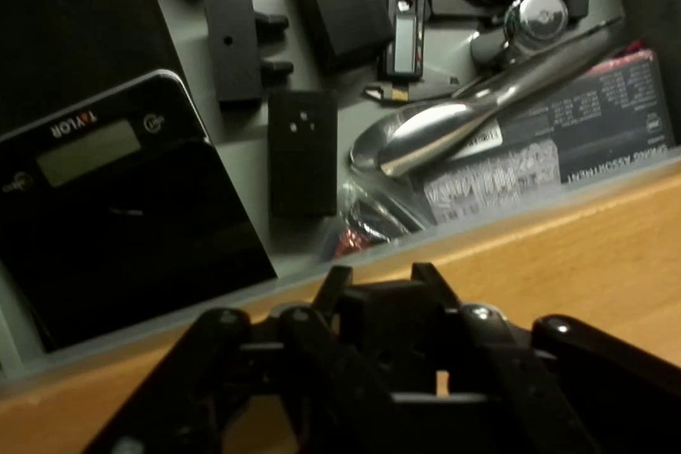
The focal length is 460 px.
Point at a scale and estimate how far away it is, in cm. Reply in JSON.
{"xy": [101, 185], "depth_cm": 29.6}
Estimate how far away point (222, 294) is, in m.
0.315
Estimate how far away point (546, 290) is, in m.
0.215
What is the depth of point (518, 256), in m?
0.213
